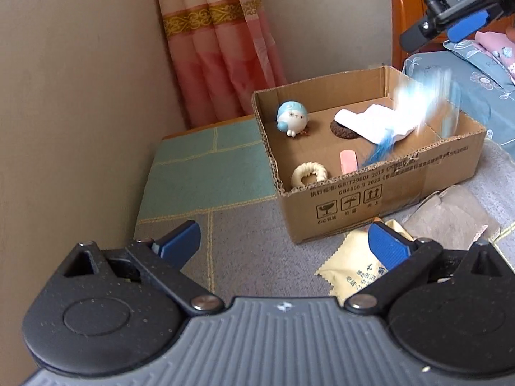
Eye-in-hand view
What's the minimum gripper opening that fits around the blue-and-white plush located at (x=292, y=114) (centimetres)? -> 4.7
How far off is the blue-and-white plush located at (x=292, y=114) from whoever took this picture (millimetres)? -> 379
